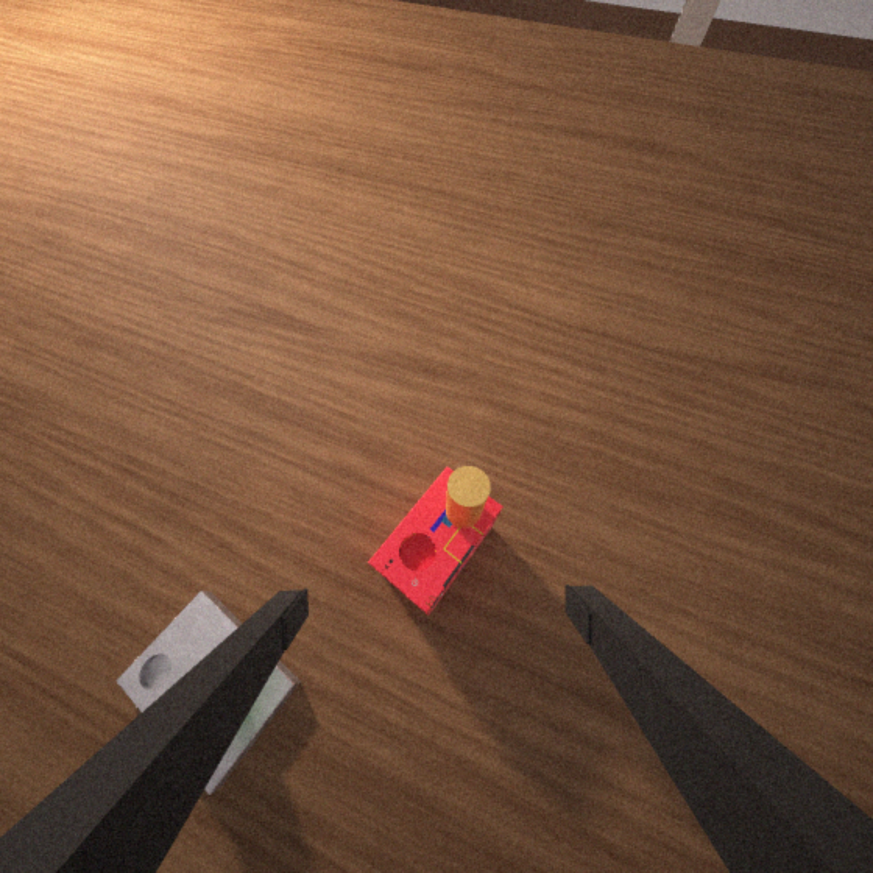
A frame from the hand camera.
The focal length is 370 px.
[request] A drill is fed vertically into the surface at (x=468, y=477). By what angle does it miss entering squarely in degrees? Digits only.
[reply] 0
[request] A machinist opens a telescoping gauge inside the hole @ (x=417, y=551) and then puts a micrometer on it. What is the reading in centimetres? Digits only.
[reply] 2
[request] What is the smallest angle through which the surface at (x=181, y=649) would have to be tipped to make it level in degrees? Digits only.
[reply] 0
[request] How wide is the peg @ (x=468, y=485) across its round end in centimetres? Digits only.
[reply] 2
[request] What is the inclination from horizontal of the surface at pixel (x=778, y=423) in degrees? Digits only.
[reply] 0
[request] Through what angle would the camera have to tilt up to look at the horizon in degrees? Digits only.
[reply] 63
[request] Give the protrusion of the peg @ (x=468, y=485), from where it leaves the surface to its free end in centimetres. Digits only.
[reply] 4
